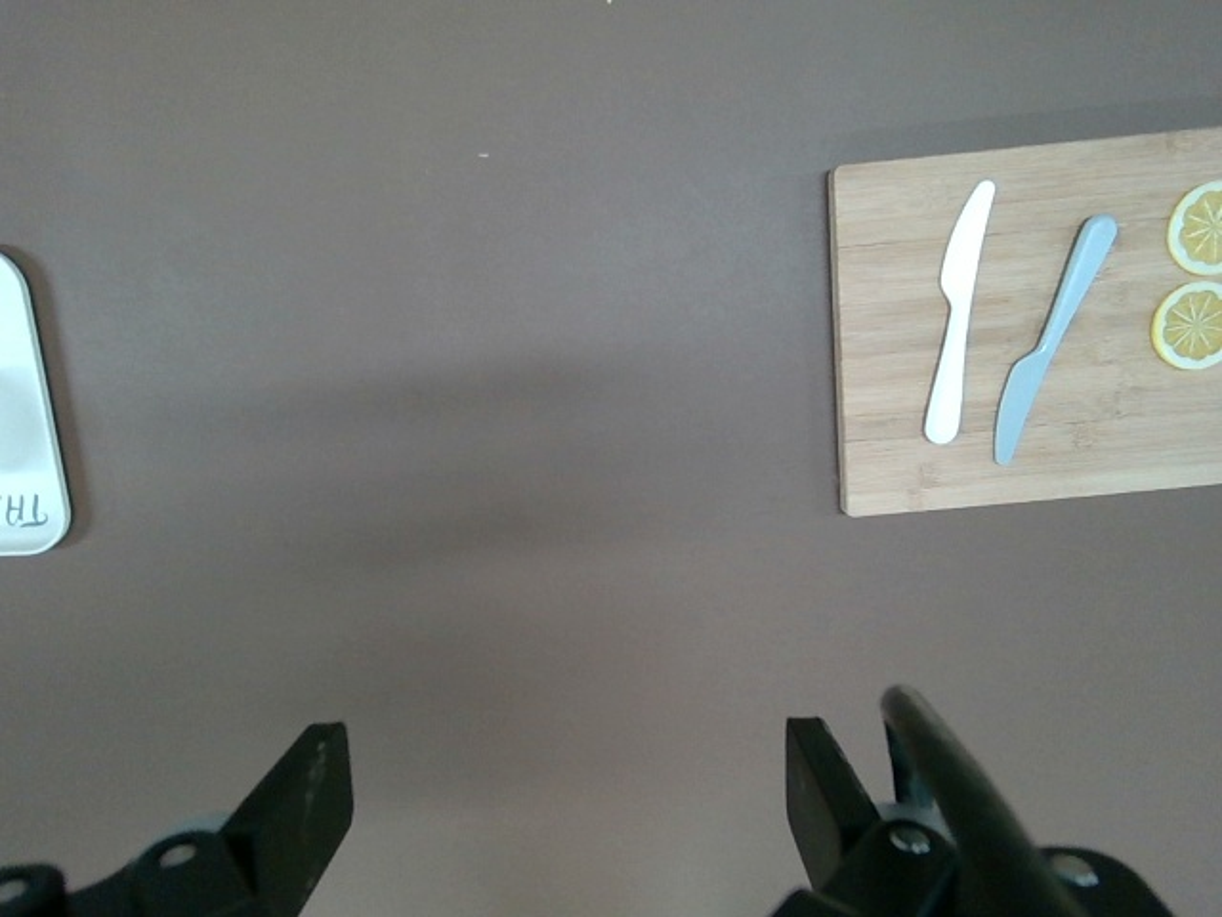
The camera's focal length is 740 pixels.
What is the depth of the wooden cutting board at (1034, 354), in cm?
50.3
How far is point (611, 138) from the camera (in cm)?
48.8
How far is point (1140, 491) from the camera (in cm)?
52.8
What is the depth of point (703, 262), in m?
0.503
